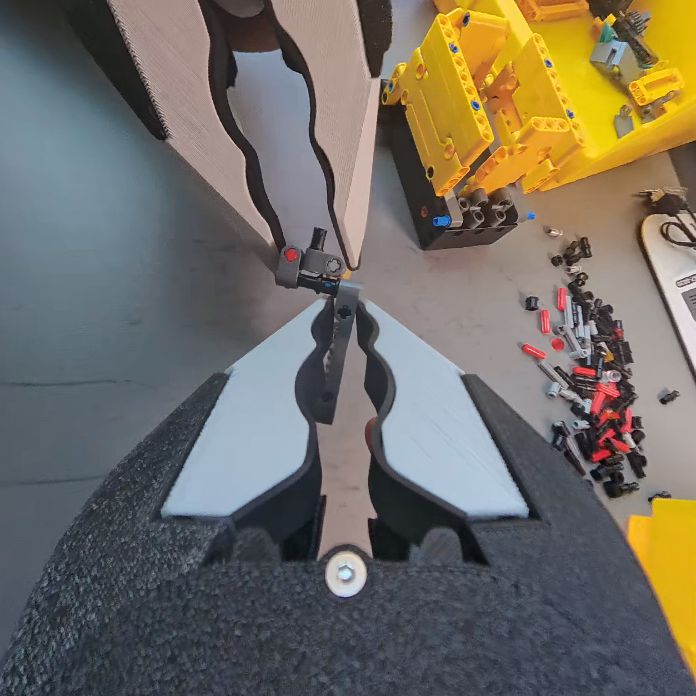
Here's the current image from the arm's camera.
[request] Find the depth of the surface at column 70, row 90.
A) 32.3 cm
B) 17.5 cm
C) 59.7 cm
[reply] B)
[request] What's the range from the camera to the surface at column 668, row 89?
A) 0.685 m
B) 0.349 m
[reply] B)
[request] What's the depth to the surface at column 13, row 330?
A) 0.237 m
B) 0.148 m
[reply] B)
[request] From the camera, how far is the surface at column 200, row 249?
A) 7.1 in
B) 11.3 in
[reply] A)
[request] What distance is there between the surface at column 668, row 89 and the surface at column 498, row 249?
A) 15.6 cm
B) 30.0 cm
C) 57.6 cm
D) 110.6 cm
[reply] B)
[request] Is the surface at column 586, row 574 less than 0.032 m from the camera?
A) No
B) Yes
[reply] A)
